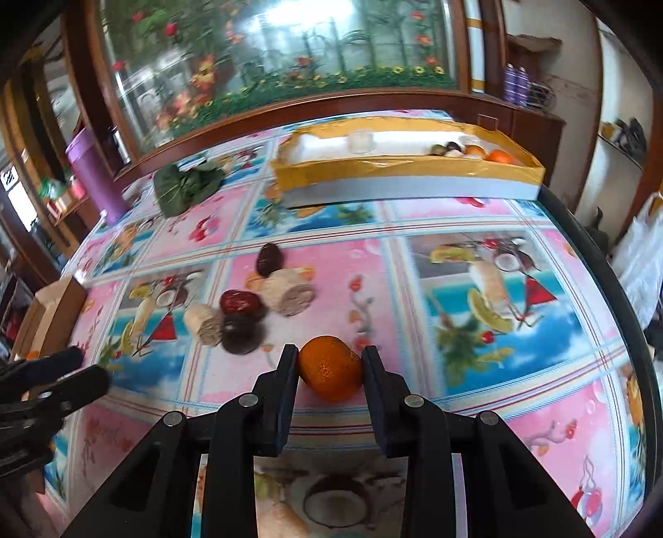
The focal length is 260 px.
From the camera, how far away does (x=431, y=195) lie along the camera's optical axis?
224 mm

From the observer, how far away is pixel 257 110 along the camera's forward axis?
0.940 meters

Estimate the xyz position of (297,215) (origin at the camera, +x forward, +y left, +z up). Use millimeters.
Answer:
(240, 29, 68)

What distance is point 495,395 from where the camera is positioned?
0.108 m

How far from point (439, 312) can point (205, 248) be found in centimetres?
21.7

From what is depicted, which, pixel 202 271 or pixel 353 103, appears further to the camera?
pixel 353 103

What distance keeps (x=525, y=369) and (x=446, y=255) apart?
102 millimetres

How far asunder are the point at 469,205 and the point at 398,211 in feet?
0.247

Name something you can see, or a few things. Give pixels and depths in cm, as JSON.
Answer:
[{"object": "orange", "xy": [330, 370], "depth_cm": 10.5}]

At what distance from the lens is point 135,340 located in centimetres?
17.3

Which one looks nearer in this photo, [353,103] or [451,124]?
[451,124]

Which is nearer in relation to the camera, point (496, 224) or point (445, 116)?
point (496, 224)

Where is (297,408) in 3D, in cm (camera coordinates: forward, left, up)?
(12.6, 1.6, -6.6)

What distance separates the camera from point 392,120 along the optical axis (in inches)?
12.48

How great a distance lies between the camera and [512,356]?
0.119 m

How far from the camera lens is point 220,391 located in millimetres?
137

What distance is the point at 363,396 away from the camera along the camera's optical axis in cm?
12.5

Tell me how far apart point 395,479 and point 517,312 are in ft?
0.423
